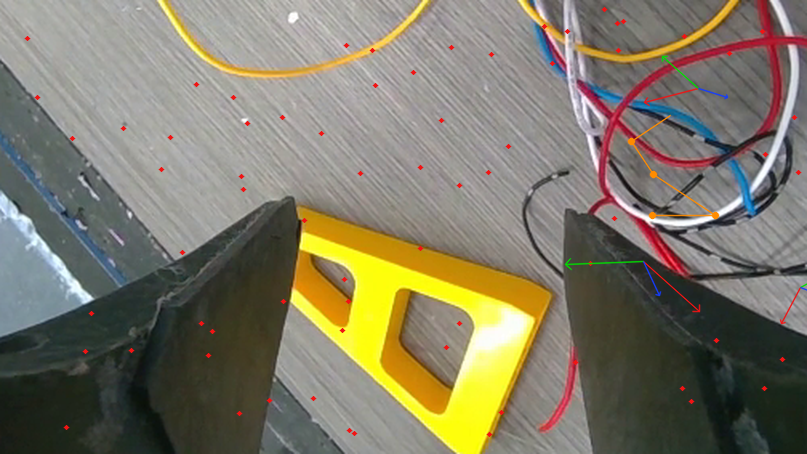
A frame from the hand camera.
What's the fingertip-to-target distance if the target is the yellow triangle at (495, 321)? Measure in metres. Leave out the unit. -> 0.114
